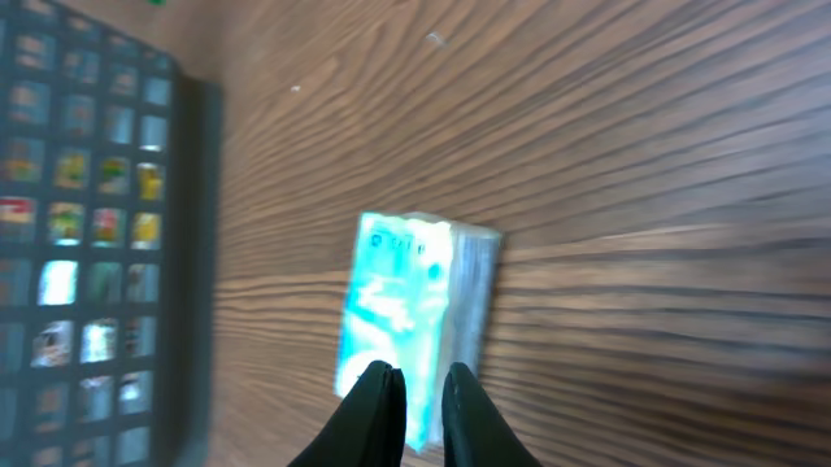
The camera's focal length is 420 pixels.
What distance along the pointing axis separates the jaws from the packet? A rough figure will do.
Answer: 5 centimetres
